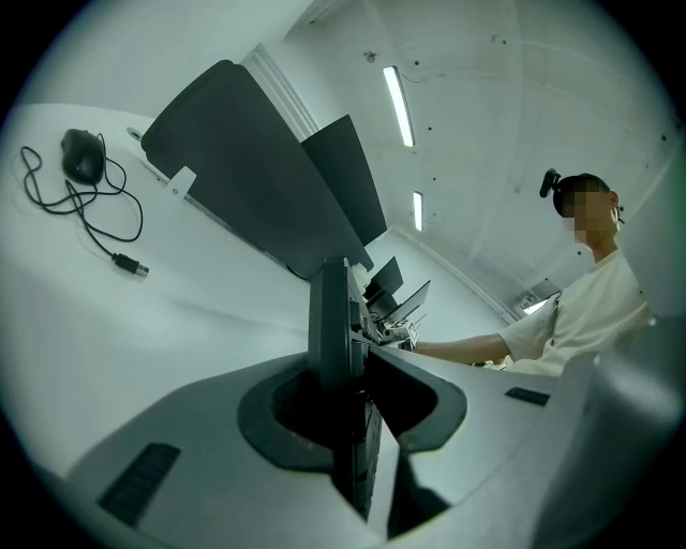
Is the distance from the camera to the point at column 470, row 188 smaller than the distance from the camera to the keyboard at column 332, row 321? No.
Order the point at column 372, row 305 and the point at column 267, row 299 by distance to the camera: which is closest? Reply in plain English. Going with the point at column 267, row 299.
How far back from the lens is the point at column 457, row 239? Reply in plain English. 3.76 m from the camera.
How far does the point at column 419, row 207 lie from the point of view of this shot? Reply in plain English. Depth: 3.30 m.
